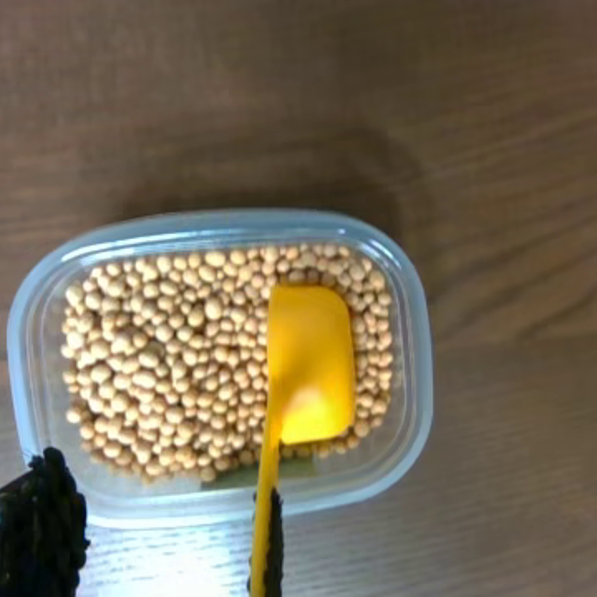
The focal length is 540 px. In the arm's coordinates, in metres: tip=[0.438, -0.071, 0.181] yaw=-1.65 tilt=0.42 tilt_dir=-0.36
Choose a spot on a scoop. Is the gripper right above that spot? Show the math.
Scoop: at (310, 339)
Spot straight below the gripper: (294, 379)
Offset right in the picture ~ 0.007 m
Offset up in the picture ~ 0.016 m
Picture right, in the arm's axes = (cos(yaw), sin(yaw)) = (cos(-1.65), sin(-1.65)) = (-0.079, -0.997)
Picture up, in the arm's axes = (-sin(yaw), cos(yaw)) = (0.997, -0.079)
Move = offset right * picture right + offset up * picture up = 0.007 * (-0.079, -0.997) + 0.016 * (0.997, -0.079) = (0.015, -0.008) m
Target = tip + move = (0.438, -0.071) + (0.015, -0.008) = (0.453, -0.079) m
Distance to move = sqrt(0.015**2 + (-0.008)**2) = 0.017 m
Lined up (within 0.02 m)? 0.017 < 0.02, so yes
